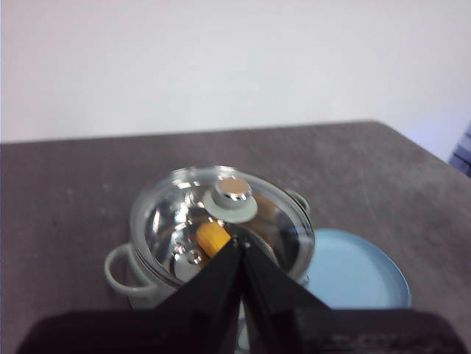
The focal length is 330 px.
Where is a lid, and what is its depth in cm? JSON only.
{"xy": [224, 195], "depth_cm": 39.4}
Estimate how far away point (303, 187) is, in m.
0.780
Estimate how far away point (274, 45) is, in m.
0.862
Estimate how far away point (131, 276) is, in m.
0.397
